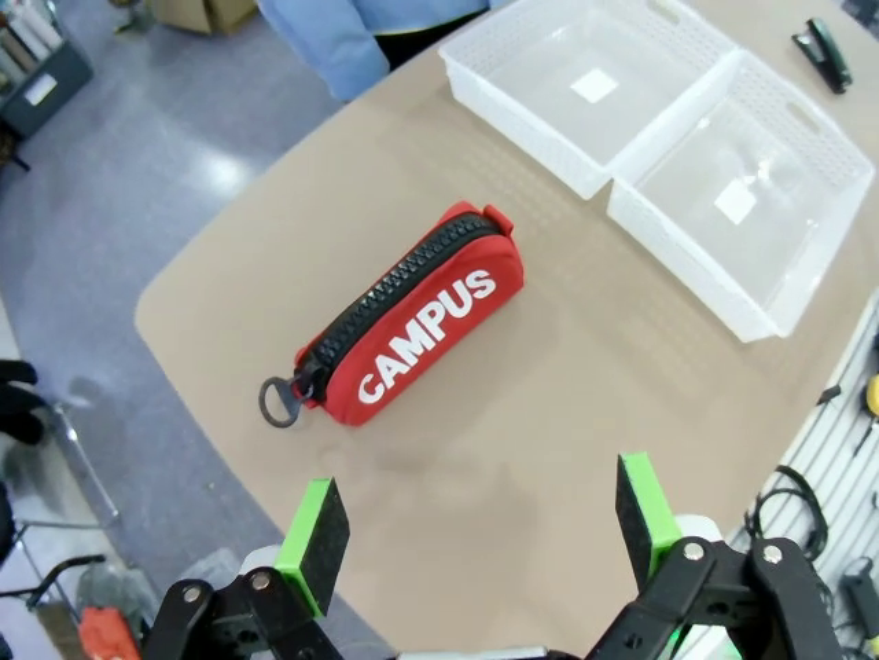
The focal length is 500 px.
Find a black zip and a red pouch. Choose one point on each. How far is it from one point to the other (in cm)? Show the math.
Black zip: pixel (464, 227), depth ≈ 37.1 cm
Red pouch: pixel (462, 271), depth ≈ 38.5 cm
Difference in the image plane ≈ 3.2 cm
Depth difference = 38.5 - 37.1 = 1.4 cm
Distance = √(difference in the image plane² + depth difference²) = √(3.2² + 1.4²) = 3.5 cm
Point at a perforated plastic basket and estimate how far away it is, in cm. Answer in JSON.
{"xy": [569, 76], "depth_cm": 51.6}
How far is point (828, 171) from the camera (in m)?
0.45
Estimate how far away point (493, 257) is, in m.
0.39
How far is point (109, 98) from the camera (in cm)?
181.1
